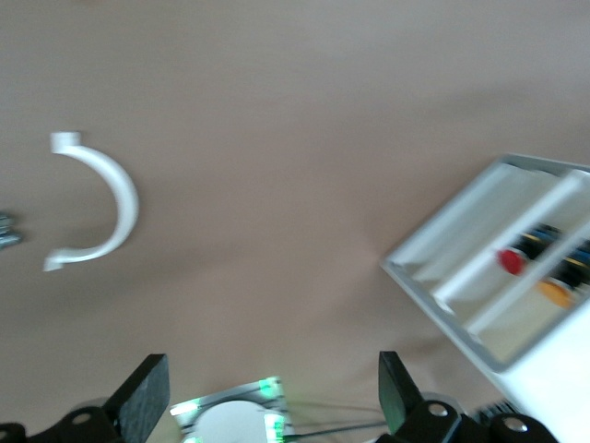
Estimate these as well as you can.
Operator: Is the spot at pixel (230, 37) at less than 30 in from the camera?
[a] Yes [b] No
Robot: [a]
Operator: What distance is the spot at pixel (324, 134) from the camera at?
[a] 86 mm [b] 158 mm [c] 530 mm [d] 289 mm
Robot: [c]
